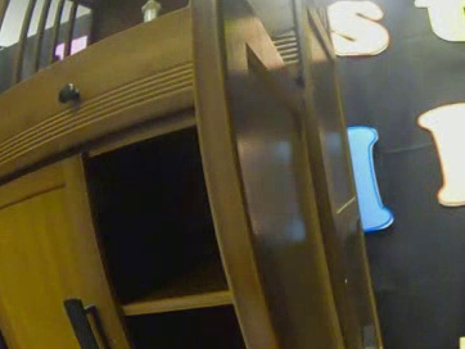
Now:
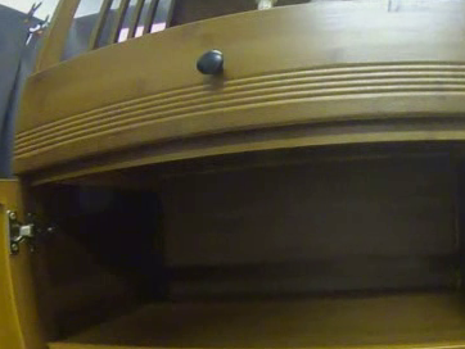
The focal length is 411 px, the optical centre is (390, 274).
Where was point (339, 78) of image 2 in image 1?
[150, 88]
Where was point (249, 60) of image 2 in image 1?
[94, 86]
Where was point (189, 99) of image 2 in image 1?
[62, 121]
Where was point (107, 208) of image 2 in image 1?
hidden
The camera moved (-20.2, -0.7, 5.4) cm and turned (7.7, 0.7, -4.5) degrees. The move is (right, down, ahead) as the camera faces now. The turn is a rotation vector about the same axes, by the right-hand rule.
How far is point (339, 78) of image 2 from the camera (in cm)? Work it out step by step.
In image 1: (150, 88)
Lens distortion: too large to triangulate
Estimated depth ≈ 31.5 cm
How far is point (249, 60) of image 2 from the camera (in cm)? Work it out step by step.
In image 1: (94, 86)
Lens distortion: too large to triangulate
Estimated depth ≈ 30.9 cm
